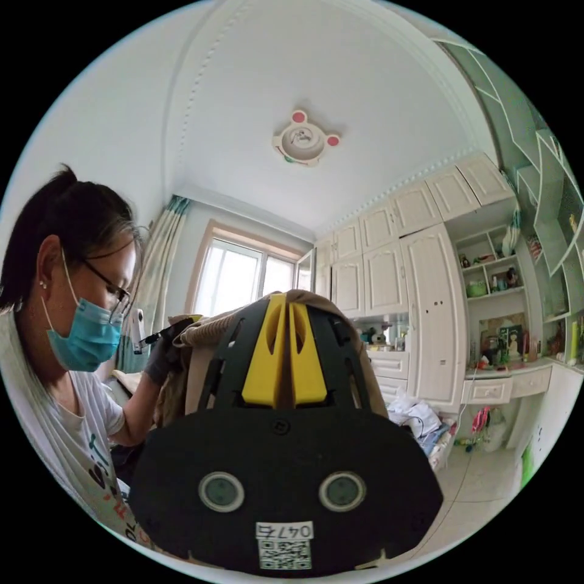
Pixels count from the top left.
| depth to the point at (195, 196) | 2030 mm |
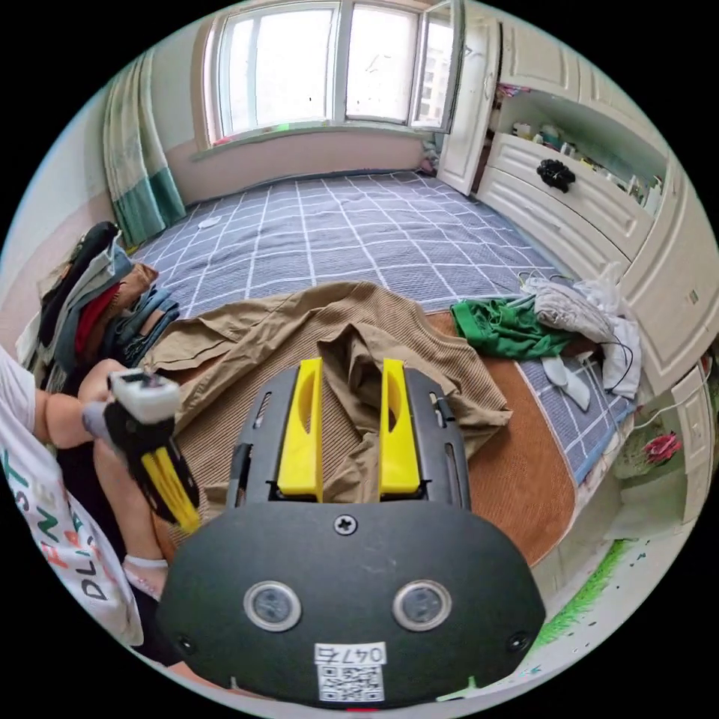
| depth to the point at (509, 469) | 300 mm |
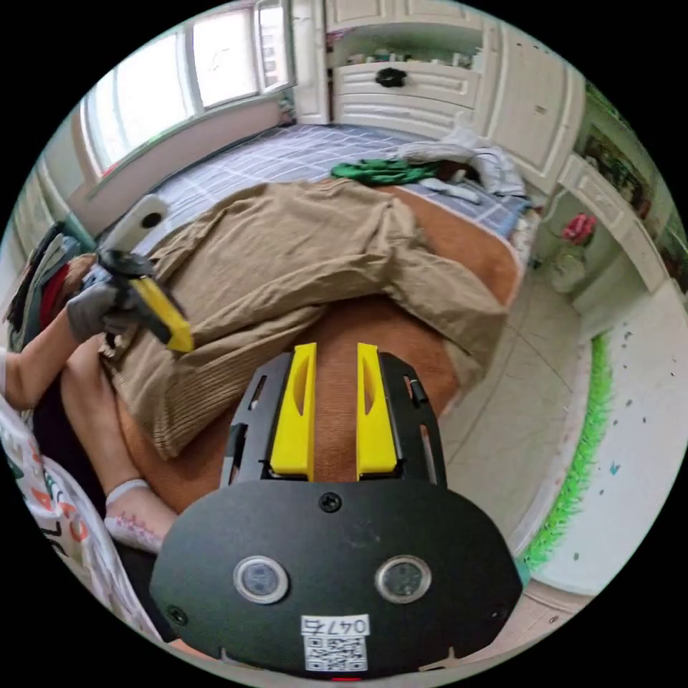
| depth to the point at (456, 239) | 369 mm |
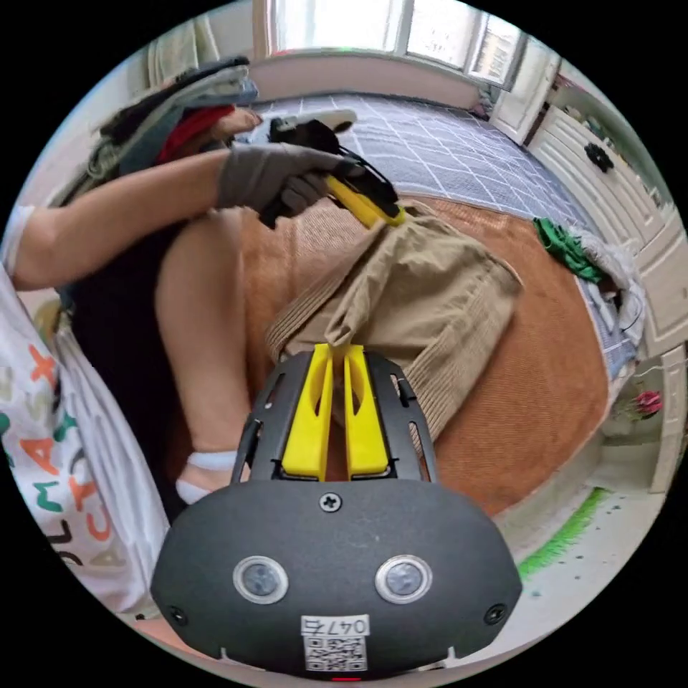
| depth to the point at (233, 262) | 212 mm |
